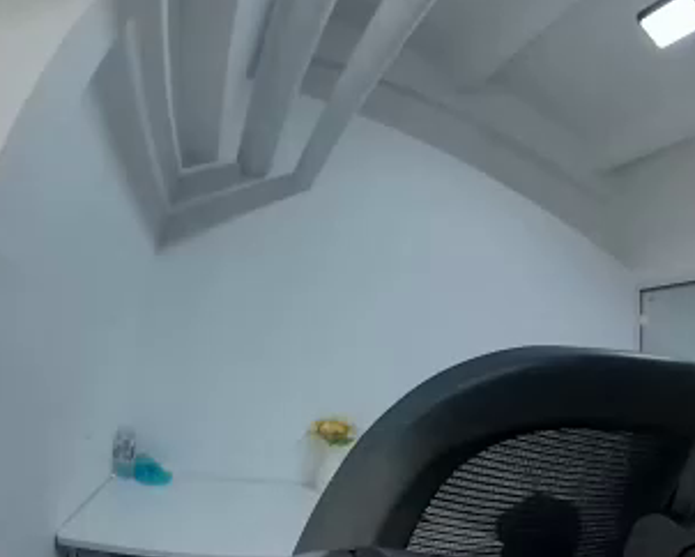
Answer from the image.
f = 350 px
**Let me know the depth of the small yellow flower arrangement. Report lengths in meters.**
1.24

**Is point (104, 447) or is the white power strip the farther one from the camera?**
Not in this picture.

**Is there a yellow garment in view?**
No.

